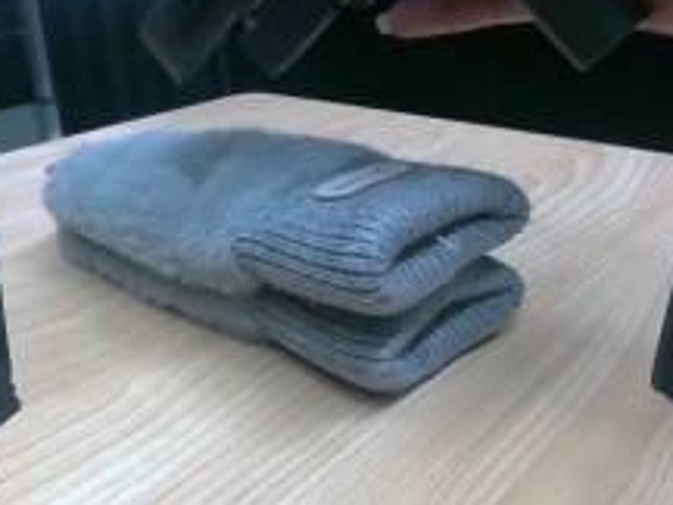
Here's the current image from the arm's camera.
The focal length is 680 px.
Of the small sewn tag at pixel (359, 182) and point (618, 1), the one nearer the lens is point (618, 1).
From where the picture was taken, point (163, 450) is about 20 centimetres away.
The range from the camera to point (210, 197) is 25 centimetres.
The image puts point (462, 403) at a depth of 22 centimetres.
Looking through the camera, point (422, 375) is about 23 centimetres away.
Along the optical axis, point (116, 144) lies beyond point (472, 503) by 12 centimetres.
